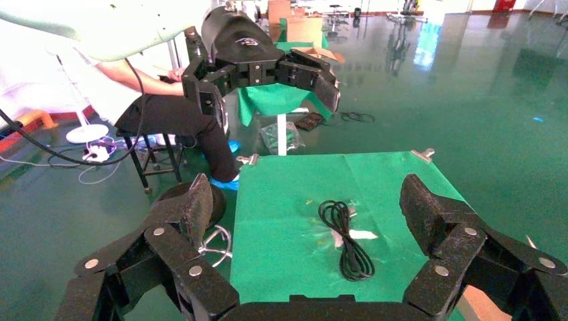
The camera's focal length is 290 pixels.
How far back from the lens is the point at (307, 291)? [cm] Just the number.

55.0

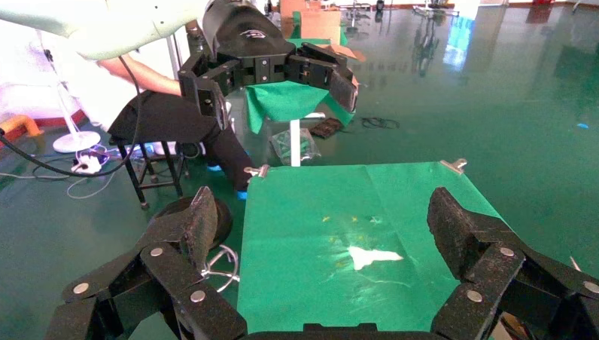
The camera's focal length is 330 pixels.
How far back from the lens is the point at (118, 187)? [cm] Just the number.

204.3

